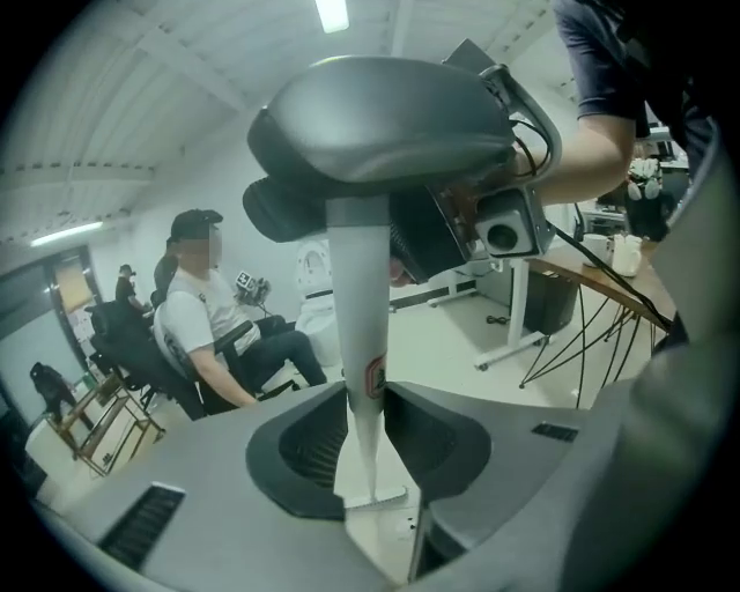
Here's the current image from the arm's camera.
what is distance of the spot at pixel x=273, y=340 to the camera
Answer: 87.3 cm.
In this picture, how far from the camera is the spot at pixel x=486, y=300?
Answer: The spot at pixel x=486, y=300 sits about 158.8 cm away.
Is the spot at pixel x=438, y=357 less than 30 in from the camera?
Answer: No.
